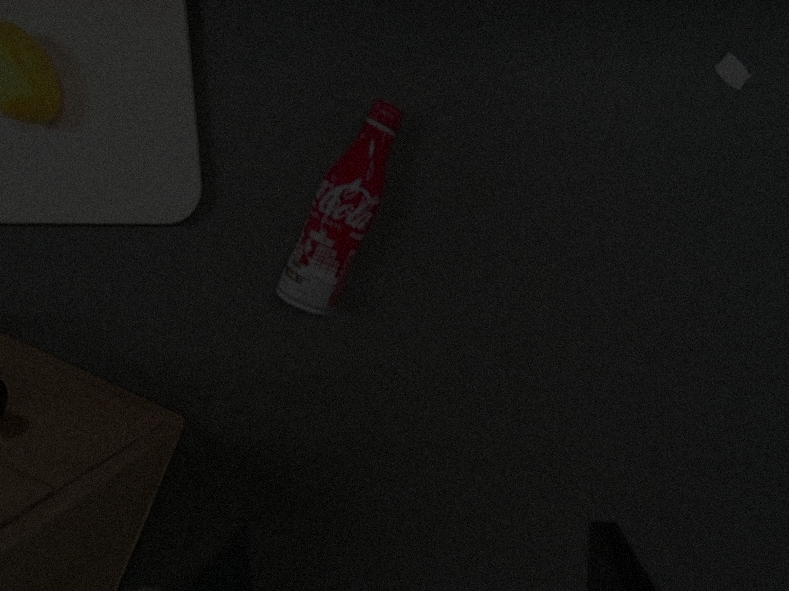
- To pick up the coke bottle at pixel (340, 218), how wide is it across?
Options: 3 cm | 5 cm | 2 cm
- 5 cm
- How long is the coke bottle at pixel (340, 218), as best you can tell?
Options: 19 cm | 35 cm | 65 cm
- 19 cm
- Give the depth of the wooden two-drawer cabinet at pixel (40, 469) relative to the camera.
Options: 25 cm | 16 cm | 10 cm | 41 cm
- 41 cm
